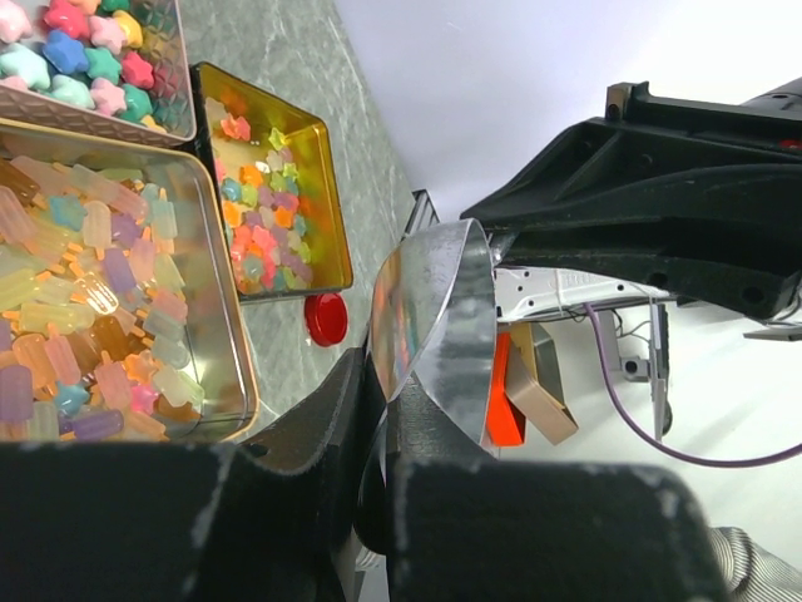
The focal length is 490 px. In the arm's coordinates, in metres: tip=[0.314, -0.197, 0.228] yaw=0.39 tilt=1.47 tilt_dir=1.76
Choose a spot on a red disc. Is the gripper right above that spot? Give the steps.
Red disc: at (323, 310)
Spot straight below the gripper: (12, 422)
Offset right in the picture ≈ 0.248 m
Offset up in the picture ≈ 0.169 m
Picture right, in the arm's axes = (cos(yaw), sin(yaw)) = (cos(0.39), sin(0.39)) = (0.925, 0.380)
Picture up, in the arm's axes = (-sin(yaw), cos(yaw)) = (-0.380, 0.925)
Move = offset right × picture right + offset up × picture up = 0.248 × (0.925, 0.380) + 0.169 × (-0.380, 0.925) = (0.165, 0.251) m
New position = tip + move = (0.314, -0.197) + (0.165, 0.251) = (0.479, 0.054) m
Length of the move = √(0.165² + 0.251²) = 0.300 m
Lined up (within 0.02 m)? 0.300 ≥ 0.02, so no
